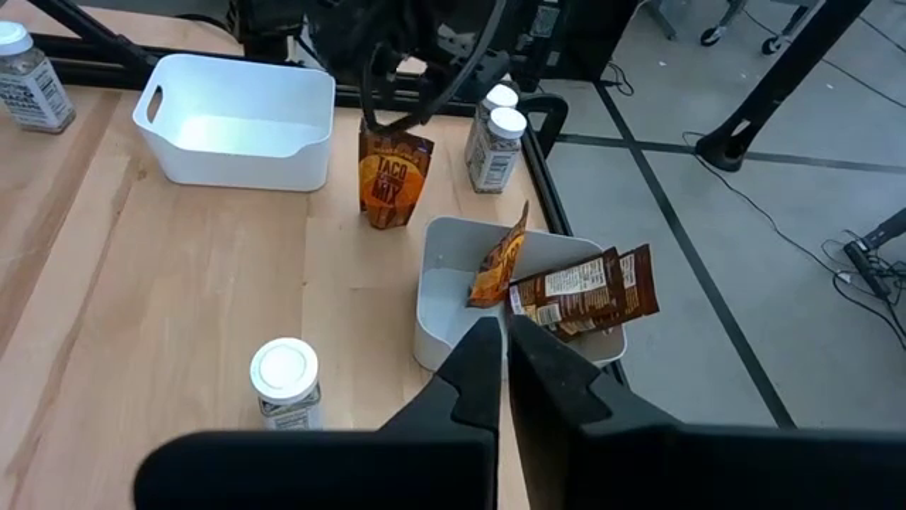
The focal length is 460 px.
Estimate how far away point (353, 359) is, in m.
0.437
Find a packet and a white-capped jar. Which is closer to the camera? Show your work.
Packet: at (394, 155), depth ≈ 47.9 cm
White-capped jar: at (285, 361), depth ≈ 31.4 cm
Compare the depths: 31.4 < 47.9
Closer: white-capped jar
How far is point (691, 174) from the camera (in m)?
2.201
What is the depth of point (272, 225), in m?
0.508
